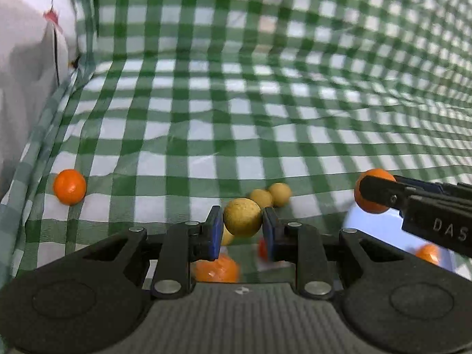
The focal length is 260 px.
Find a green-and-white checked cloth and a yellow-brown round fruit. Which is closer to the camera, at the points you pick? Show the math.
Green-and-white checked cloth: at (248, 57), depth ≈ 48.0 cm
Yellow-brown round fruit: at (242, 216), depth ≈ 13.3 cm
Compare the depths: 13.3 < 48.0
Answer: yellow-brown round fruit
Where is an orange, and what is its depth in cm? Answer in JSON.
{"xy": [69, 185], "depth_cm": 21.6}
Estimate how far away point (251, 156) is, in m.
0.34
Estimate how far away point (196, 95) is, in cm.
39.5
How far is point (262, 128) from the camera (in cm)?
37.3
